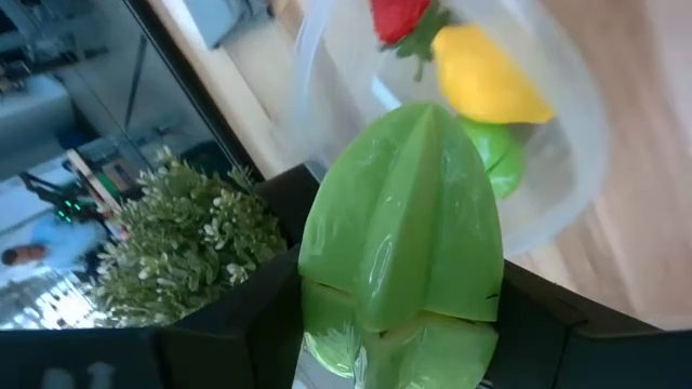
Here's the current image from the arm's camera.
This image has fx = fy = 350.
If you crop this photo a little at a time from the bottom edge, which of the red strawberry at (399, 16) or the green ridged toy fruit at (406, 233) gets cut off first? the green ridged toy fruit
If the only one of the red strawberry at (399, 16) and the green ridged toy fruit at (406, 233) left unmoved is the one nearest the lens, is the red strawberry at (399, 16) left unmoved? no
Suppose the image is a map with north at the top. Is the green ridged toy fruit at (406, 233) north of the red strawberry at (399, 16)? no
